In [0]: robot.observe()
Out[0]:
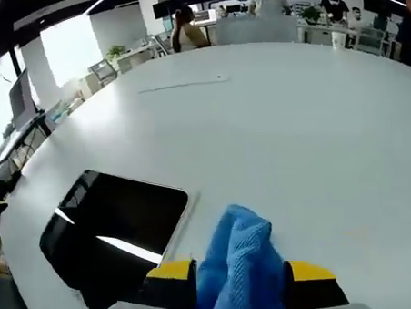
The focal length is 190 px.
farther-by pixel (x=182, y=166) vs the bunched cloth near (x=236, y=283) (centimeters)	14.3
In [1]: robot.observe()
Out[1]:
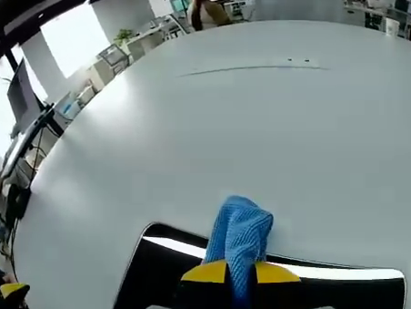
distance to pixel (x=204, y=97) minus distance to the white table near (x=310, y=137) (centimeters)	12.4
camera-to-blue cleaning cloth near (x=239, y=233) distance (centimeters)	10.6
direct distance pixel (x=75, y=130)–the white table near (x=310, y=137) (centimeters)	58.3
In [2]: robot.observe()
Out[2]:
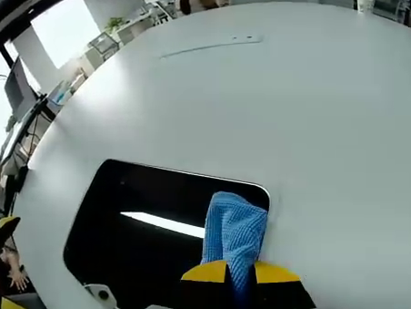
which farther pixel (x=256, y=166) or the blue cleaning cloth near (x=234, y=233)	pixel (x=256, y=166)
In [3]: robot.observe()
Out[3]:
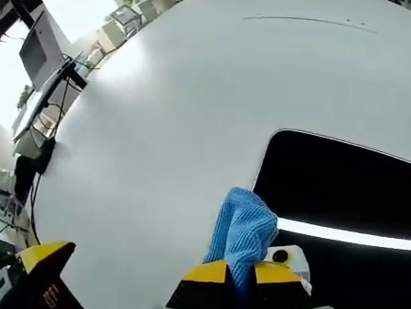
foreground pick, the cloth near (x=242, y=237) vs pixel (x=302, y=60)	cloth near (x=242, y=237)
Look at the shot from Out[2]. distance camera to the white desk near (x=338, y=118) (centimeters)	17.6
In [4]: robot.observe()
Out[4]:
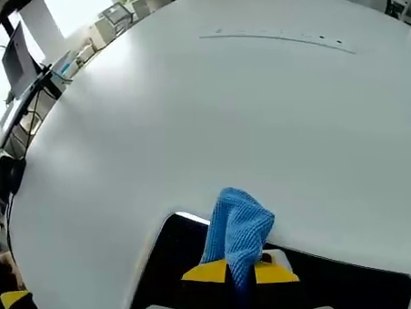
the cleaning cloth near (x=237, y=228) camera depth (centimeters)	10.5
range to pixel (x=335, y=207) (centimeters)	12.4
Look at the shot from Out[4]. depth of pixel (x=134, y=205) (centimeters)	17.6
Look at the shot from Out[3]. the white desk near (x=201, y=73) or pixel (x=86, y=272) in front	pixel (x=86, y=272)
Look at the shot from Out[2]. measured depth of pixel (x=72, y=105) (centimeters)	53.2
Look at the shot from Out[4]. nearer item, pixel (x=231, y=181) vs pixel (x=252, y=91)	pixel (x=231, y=181)
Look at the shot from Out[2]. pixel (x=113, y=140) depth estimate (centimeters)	28.0
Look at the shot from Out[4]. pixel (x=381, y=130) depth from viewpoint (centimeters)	14.4
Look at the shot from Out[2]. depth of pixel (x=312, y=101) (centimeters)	20.1
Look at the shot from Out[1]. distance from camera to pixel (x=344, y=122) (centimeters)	18.5
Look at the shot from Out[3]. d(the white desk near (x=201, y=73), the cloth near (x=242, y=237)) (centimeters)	23.9
